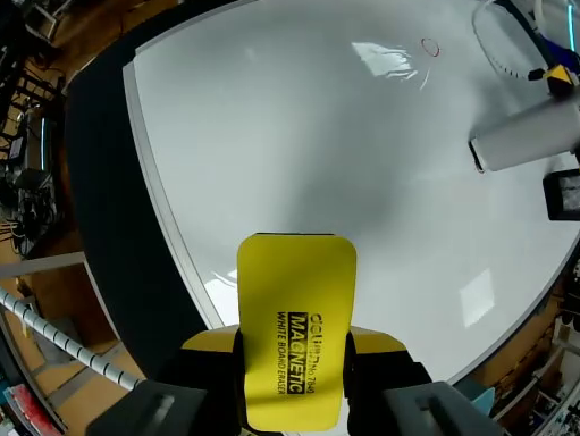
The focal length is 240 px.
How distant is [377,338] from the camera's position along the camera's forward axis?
86 mm

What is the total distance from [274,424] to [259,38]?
333 millimetres

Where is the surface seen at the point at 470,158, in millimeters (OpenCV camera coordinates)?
(209, -72, 214)

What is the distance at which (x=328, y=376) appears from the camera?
86mm

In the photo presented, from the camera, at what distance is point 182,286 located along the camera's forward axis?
0.692ft

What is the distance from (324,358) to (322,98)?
21.8 centimetres

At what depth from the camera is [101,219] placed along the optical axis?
0.211 m

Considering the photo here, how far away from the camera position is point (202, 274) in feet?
0.689

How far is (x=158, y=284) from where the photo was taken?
0.211 m

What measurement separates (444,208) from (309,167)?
148 mm

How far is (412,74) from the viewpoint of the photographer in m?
0.215

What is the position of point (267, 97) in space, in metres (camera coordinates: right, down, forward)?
(-0.023, -0.119, 0.213)

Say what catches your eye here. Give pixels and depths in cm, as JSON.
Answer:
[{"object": "flat yellow eraser", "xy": [296, 288], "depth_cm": 9.0}]

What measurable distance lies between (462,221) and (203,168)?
0.900 ft

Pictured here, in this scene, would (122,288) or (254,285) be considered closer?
(254,285)

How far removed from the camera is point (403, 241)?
0.696ft

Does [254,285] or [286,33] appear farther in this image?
[286,33]
